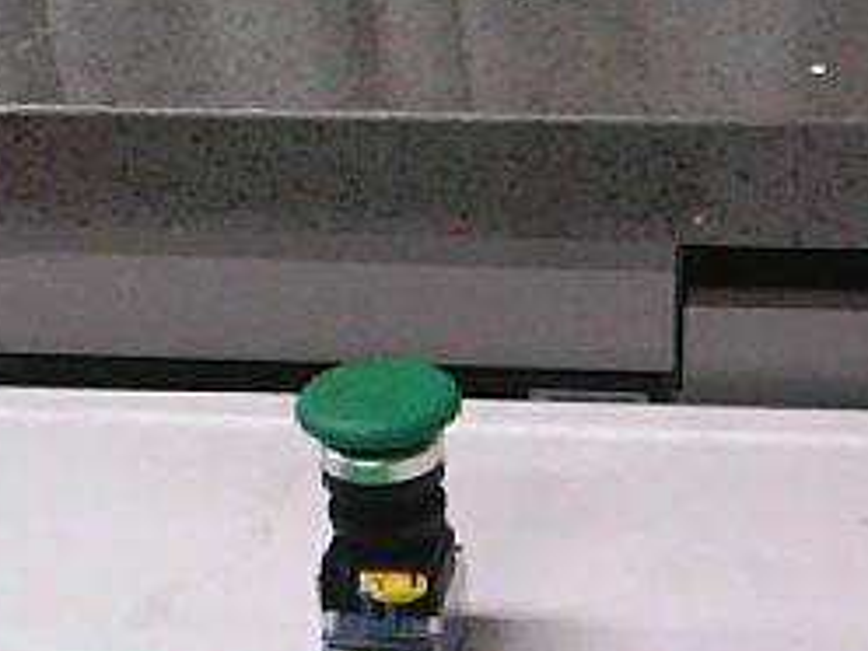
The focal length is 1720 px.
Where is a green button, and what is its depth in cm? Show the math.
Position in the image: (386, 404)
Endpoints: (299, 406), (456, 406)
Apparent span = 456 - 299 = 157 px
Real span: about 3.6 cm
Depth = focal length * real span / apparent span = 1720 * 3.6 / 157 = 39.4 cm
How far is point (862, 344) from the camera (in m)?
0.54
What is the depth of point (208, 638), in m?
0.45
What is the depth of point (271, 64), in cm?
55.4
